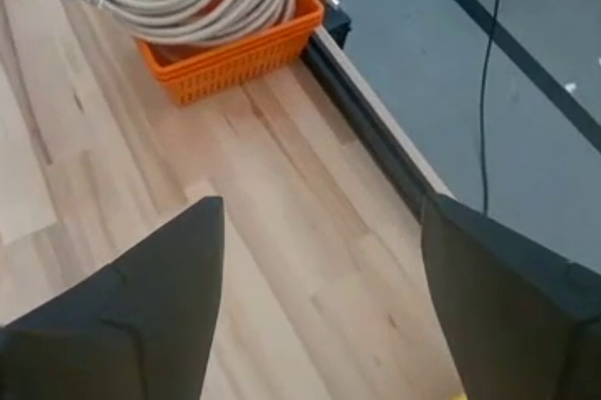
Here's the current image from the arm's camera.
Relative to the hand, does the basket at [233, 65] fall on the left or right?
left

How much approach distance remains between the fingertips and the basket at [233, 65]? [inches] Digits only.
13.6

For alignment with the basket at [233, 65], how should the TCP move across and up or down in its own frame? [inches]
2.0 to the left, 2.2 down

